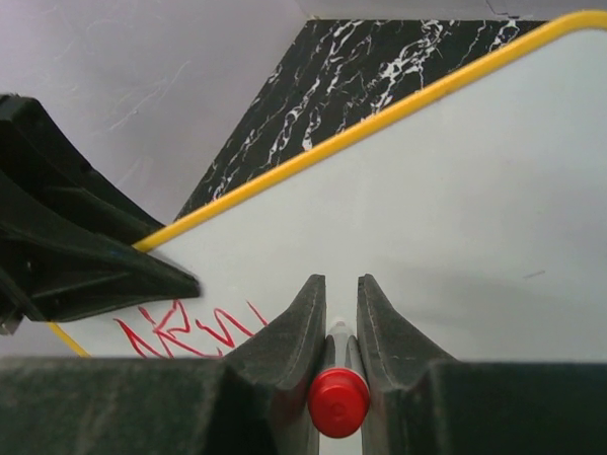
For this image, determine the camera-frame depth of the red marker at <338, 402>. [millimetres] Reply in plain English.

Looking through the camera, the red marker at <338, 402> is about 82 millimetres away.

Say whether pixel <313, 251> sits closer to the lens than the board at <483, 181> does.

Nope.

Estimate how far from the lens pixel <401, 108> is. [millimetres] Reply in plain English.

Looking through the camera, pixel <401, 108> is about 182 millimetres away.

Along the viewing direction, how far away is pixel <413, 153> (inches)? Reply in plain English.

In this image, the depth of pixel <413, 153> is roughly 7.4 inches.

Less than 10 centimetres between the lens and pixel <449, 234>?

Nope.

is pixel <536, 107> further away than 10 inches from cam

Nope.

